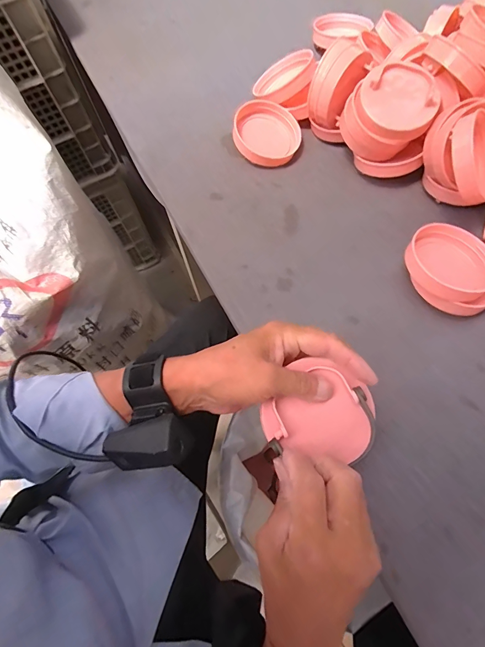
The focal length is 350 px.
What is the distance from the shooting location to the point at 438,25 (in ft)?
1.638

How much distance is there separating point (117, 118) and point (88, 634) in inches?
24.74

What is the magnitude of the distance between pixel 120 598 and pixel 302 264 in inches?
16.13

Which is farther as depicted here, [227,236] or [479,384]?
[227,236]

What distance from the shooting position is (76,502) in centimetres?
41.1

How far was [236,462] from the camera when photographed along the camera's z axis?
58.2cm

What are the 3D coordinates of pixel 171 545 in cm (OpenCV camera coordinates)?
(-8.1, 25.2, 40.3)

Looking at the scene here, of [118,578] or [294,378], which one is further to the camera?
[118,578]

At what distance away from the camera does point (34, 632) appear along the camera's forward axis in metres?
0.247

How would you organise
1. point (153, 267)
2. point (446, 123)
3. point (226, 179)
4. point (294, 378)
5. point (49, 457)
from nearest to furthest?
point (294, 378)
point (49, 457)
point (446, 123)
point (226, 179)
point (153, 267)

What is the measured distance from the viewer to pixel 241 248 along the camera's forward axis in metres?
0.457

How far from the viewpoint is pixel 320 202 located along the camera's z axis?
47.9 centimetres

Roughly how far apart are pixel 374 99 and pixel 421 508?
46.3 cm

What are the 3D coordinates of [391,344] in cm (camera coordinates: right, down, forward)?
(17.4, 2.4, 41.0)

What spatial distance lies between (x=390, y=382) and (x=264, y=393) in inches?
7.83

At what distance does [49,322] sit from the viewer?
0.561 meters

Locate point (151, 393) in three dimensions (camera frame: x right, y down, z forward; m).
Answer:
(-0.073, 0.056, 0.286)

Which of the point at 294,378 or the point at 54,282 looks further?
the point at 54,282

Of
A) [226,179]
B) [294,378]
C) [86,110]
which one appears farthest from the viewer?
[86,110]

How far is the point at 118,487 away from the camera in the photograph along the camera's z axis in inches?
16.68

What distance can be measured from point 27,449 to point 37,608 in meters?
0.115

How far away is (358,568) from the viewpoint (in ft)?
0.712

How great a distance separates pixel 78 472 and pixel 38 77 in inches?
27.43
